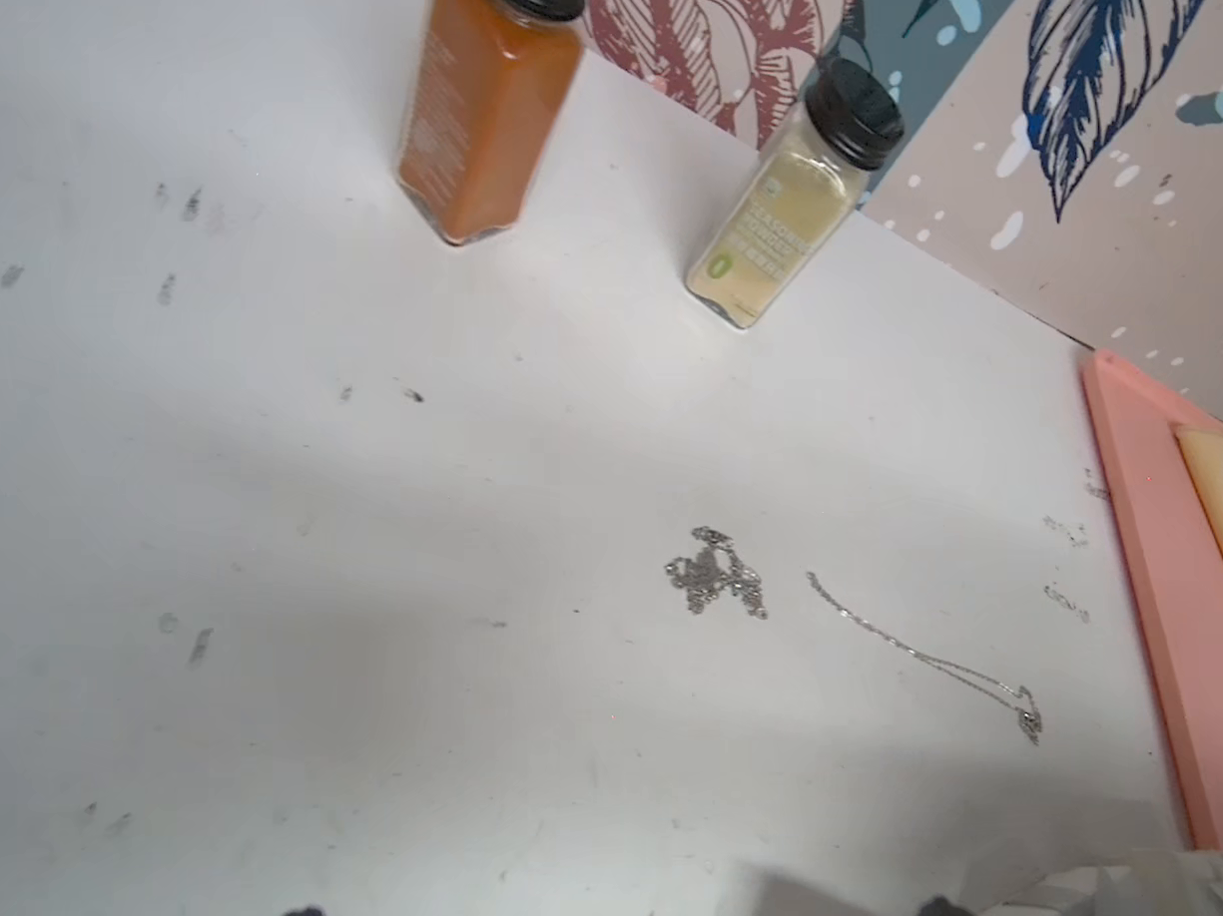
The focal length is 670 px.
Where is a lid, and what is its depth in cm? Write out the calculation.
Location: (854, 113)
Opposite edges: (818, 76), (890, 152)
Size in pixels = √((890 − 818)² + (152 − 76)²) = 105 px
Physical size ≈ 4.0 cm
Depth = focal length × physical size ÷ size in pixels = 670 × 4.0 ÷ 105 = 25.5 cm
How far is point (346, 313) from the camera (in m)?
0.253
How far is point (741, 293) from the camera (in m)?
0.336
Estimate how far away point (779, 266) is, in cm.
31.9
